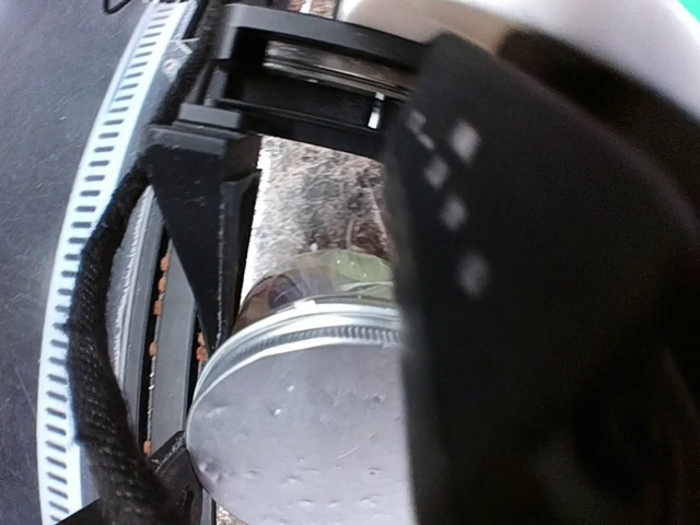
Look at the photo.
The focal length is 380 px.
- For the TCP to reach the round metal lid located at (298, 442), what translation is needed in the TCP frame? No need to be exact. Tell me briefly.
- It needs 1cm to the left, 1cm up and 0cm back.
